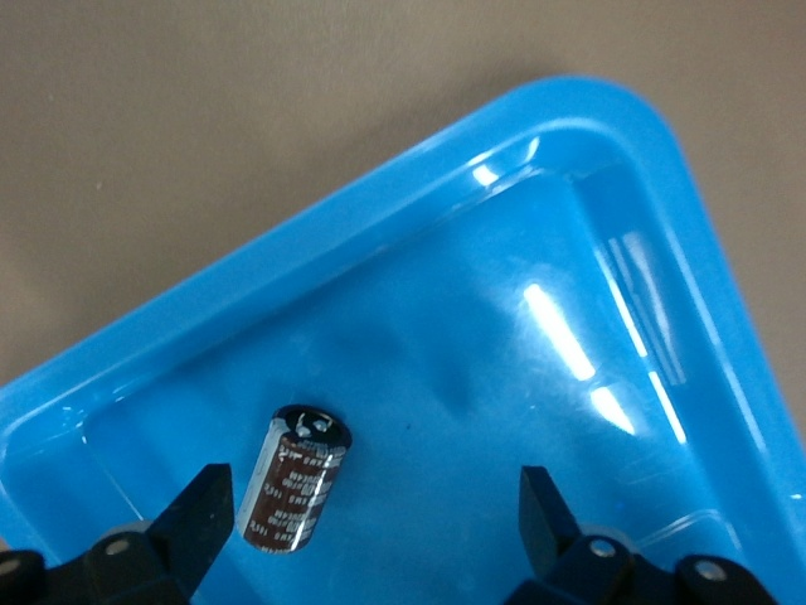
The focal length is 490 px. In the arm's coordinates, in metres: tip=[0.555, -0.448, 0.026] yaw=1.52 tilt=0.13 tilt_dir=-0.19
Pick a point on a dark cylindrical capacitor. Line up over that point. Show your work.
Dark cylindrical capacitor: at (306, 444)
Going straight down, the gripper lands at: (382, 449)
Gap right in the image ≈ -0.024 m
Gap up in the image ≈ 0.016 m
Image right, in the arm's axes = (cos(yaw), sin(yaw)) = (cos(1.52), sin(1.52)) = (0.051, 0.999)
Image up, in the arm's axes = (-sin(yaw), cos(yaw)) = (-0.999, 0.051)
Move = gap right × image right + gap up × image up = -0.024 × (0.051, 0.999) + 0.016 × (-0.999, 0.051) = (-0.017, -0.023) m
New position = tip + move = (0.555, -0.448) + (-0.017, -0.023) = (0.538, -0.471) m
Length of the move = √((-0.017)² + (-0.023)²) = 0.029 m
Lined up before the move (within 0.02 m)? 0.029 ≥ 0.02, so no
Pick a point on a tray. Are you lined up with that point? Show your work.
Tray: at (513, 299)
Going straight down, the gripper lands at: (382, 449)
Gap right in the image ≈ 0.049 m
Gap up in the image ≈ 0.061 m
Image right, in the arm's axes = (cos(yaw), sin(yaw)) = (cos(1.52), sin(1.52)) = (0.051, 0.999)
Image up, in the arm's axes = (-sin(yaw), cos(yaw)) = (-0.999, 0.051)
Move = gap right × image right + gap up × image up = 0.049 × (0.051, 0.999) + 0.061 × (-0.999, 0.051) = (-0.058, 0.052) m
New position = tip + move = (0.555, -0.448) + (-0.058, 0.052) = (0.497, -0.396) m
Length of the move = √((-0.058)² + 0.052²) = 0.078 m
Lined up (within 0.02 m)? 0.078 ≥ 0.02, so no
